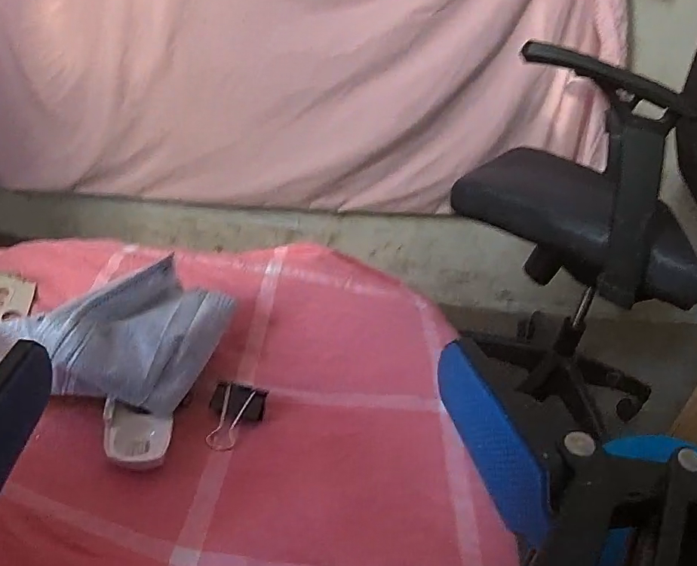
Out of the spot at column 81, row 405 and the spot at column 304, row 560, closest to the camera is the spot at column 304, row 560.
In camera coordinates, the spot at column 76, row 360 has a depth of 17 centimeters.
The distance between the lens and the spot at column 348, row 96 is 102 centimeters.
The distance from the camera to the spot at column 314, row 530 is 16 centimeters.
